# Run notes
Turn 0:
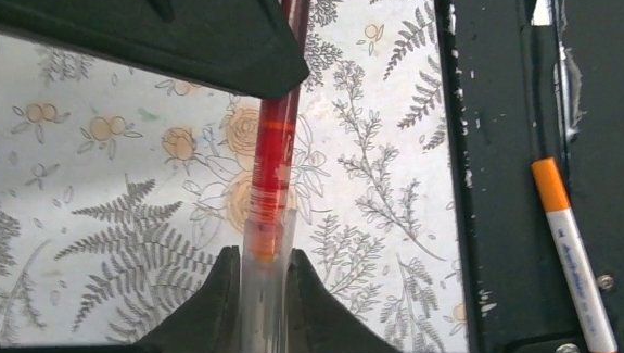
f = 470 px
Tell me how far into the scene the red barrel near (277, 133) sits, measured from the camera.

120 millimetres

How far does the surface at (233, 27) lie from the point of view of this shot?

101 millimetres

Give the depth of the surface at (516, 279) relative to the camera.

288 millimetres

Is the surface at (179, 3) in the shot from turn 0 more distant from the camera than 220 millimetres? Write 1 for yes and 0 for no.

0

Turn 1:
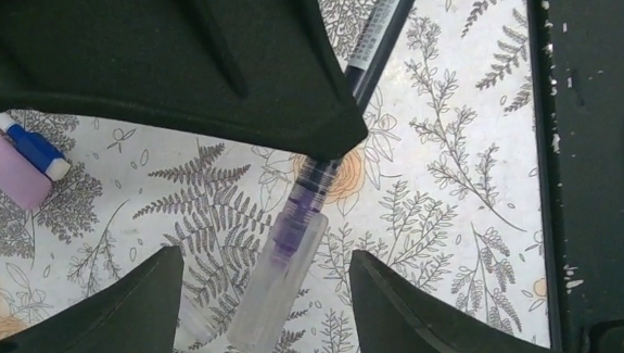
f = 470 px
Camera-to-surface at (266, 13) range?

102 millimetres

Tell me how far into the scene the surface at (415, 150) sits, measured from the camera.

266 millimetres

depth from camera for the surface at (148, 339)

101 millimetres

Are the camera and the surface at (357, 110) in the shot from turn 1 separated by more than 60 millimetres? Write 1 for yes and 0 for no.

1

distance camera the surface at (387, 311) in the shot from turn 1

100 millimetres

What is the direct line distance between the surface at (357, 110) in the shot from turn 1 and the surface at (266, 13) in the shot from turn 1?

34 millimetres

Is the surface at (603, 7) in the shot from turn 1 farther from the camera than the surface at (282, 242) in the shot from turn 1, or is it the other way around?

the surface at (603, 7) in the shot from turn 1

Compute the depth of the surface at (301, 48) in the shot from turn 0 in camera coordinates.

121 millimetres

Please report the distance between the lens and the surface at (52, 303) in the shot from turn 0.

251 millimetres

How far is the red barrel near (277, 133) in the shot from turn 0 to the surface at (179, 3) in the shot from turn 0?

40 millimetres

